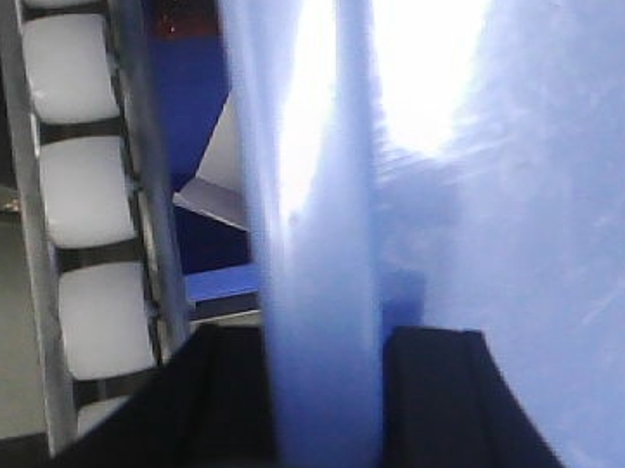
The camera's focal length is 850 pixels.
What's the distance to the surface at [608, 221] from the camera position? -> 0.151 m
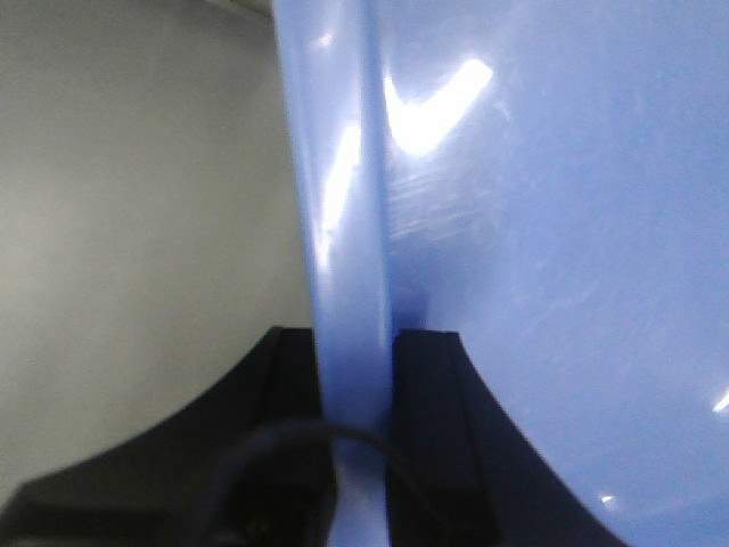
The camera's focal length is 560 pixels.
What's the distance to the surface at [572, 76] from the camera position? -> 0.130 m
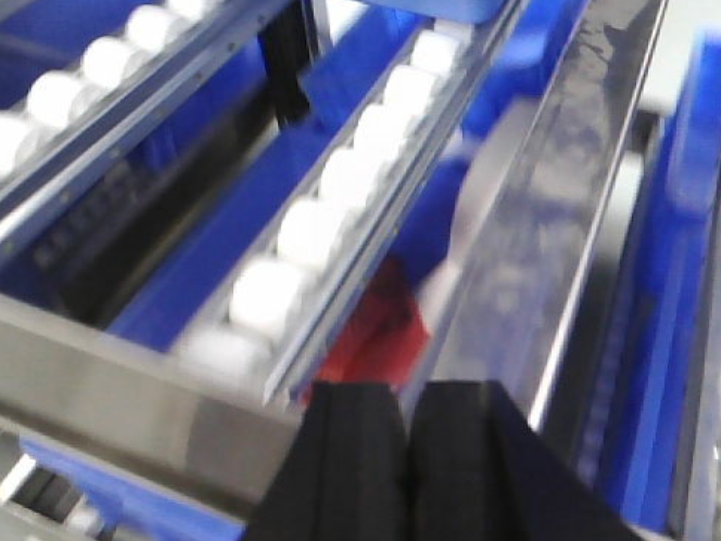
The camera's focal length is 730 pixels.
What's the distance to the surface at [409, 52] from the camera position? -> 0.391 m
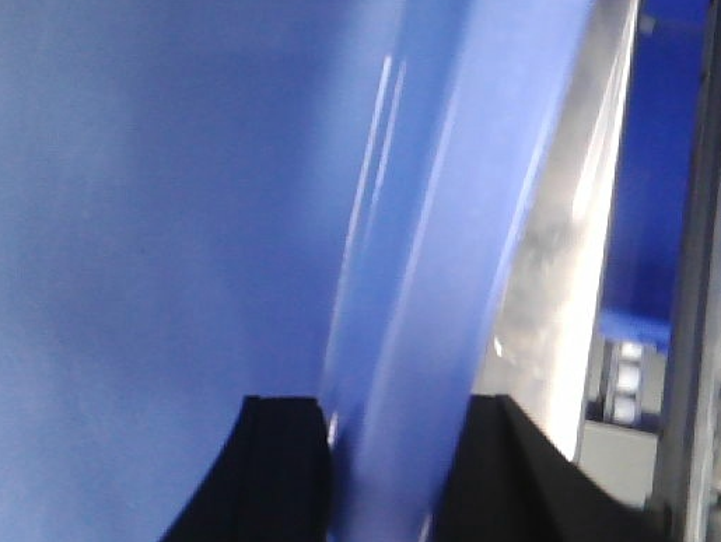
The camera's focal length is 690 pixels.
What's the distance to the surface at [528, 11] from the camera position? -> 0.077 m
